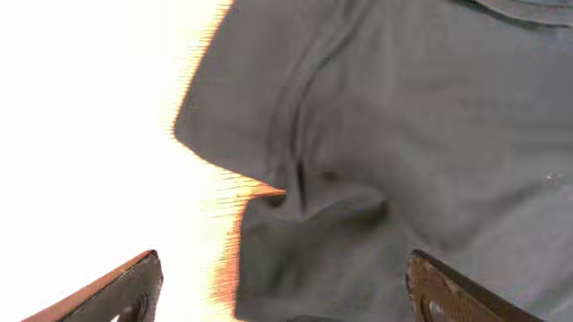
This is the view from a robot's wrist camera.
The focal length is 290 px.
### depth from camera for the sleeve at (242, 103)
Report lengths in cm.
I'd say 18.4 cm.

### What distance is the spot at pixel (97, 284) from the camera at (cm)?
Maybe 6.8 cm.

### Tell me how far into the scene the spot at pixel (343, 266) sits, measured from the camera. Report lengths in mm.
About 215 mm.

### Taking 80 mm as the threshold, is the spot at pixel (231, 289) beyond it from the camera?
Yes

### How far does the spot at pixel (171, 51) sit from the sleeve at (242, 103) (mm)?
Best guess: 50 mm.

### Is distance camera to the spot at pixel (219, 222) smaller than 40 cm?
Yes

